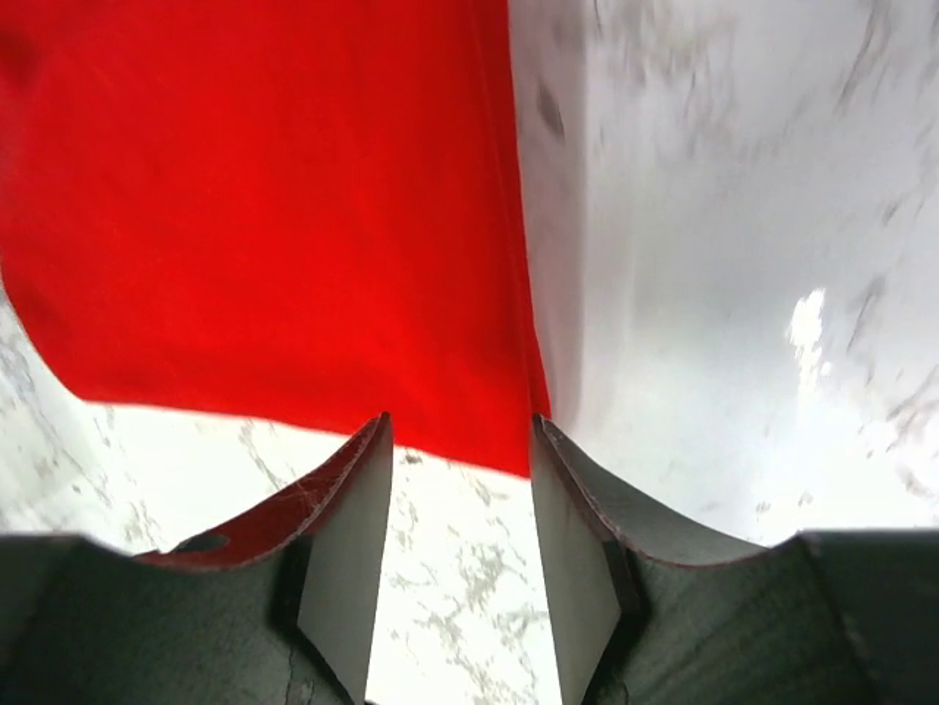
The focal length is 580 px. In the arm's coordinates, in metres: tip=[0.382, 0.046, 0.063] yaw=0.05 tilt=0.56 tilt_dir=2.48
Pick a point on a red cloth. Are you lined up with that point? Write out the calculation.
Red cloth: at (261, 201)
Spot straight below the gripper: (523, 351)
Offset right in the picture ≈ -0.089 m
Offset up in the picture ≈ 0.043 m
Picture right, in the arm's axes = (cos(yaw), sin(yaw)) = (cos(0.05), sin(0.05)) = (0.999, 0.050)
Picture up, in the arm's axes = (-sin(yaw), cos(yaw)) = (-0.050, 0.999)
Move = offset right × picture right + offset up × picture up = -0.089 × (0.999, 0.050) + 0.043 × (-0.050, 0.999) = (-0.091, 0.039) m
Goal = tip + move = (0.382, 0.046) + (-0.091, 0.039) = (0.291, 0.085) m
Distance to move = √((-0.091)² + 0.039²) = 0.099 m
Lined up (within 0.02 m)? 0.099 ≥ 0.02, so no
